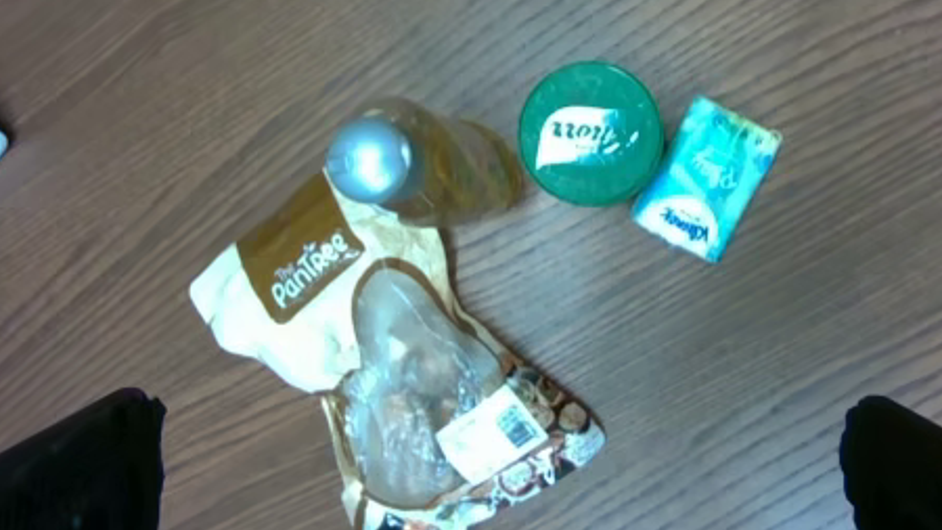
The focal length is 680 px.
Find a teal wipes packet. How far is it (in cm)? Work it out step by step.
Location: (689, 206)
Opposite edges: (671, 244), (740, 117)
Size in the image = √((740 - 671)² + (244 - 117)²) = 145 px
Real size ≈ 7.4 cm
Distance from the camera = focal length × real size / size in the image = 680 × 7.4 / 145 = 34.7 cm
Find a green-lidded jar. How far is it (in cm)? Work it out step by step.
Location: (593, 137)
Opposite edges: (591, 61), (591, 204)
Size in the image = 204 - 61 = 143 px
Real size ≈ 6.3 cm
Distance from the camera = focal length × real size / size in the image = 680 × 6.3 / 143 = 30.0 cm
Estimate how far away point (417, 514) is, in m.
0.372
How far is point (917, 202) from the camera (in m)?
0.356
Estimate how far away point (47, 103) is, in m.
0.455
